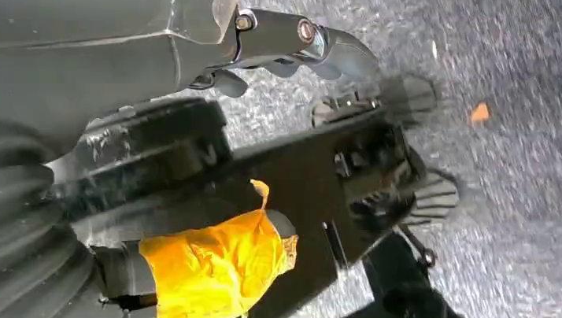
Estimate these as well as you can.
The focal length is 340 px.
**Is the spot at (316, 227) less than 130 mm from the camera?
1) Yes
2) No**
2) No

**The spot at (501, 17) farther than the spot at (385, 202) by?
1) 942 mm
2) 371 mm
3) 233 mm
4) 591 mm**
3) 233 mm

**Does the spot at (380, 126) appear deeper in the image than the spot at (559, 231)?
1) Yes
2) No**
2) No

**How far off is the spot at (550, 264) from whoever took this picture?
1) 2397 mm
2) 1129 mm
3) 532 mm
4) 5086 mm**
3) 532 mm

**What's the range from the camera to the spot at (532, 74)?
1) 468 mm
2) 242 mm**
1) 468 mm

